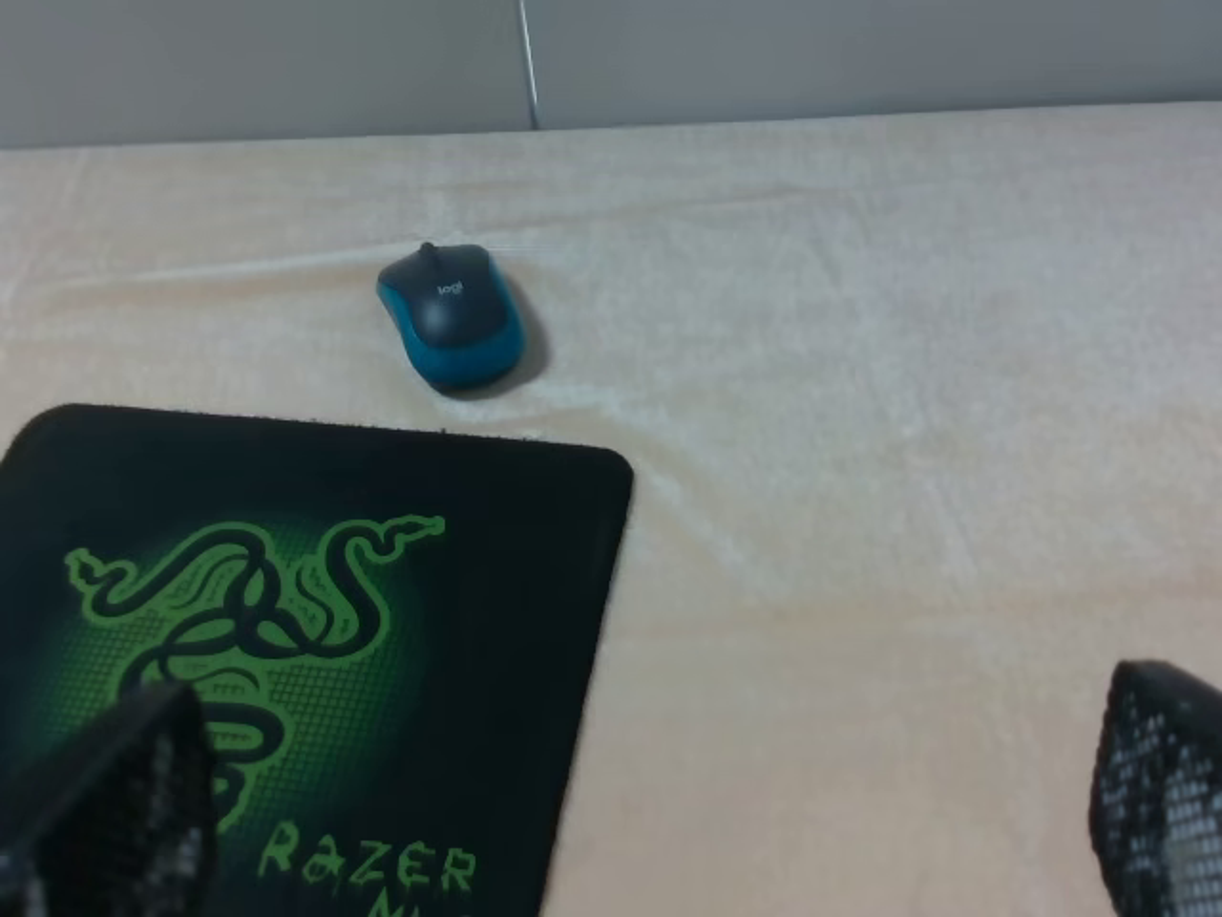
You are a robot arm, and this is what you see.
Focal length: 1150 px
Operator: Grasp planning: width of the mouse? A rough figure will do. Don't use digits.
Robot: Fifty-four millimetres.
